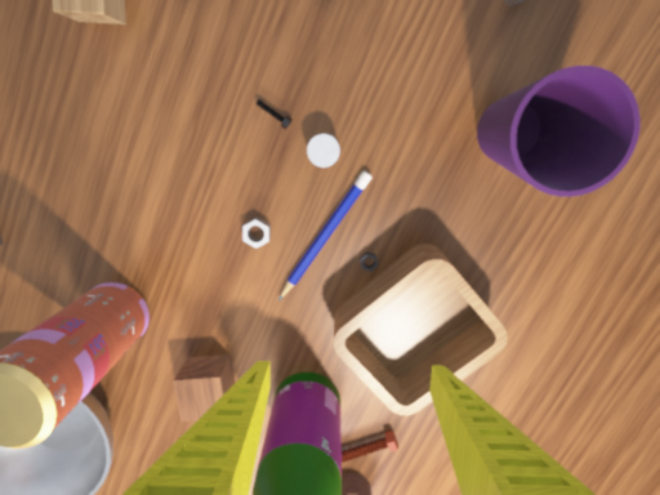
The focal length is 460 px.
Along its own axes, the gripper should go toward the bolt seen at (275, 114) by 4.6 cm left and 9.6 cm up.
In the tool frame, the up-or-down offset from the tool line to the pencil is 1.1 cm up.
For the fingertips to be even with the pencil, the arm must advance 18.8 cm.
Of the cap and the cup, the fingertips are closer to the cap.
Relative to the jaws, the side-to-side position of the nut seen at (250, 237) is 6.8 cm left.
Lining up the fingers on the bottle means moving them 2.6 cm left and 11.2 cm down.
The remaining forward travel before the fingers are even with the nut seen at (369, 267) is 19.0 cm.
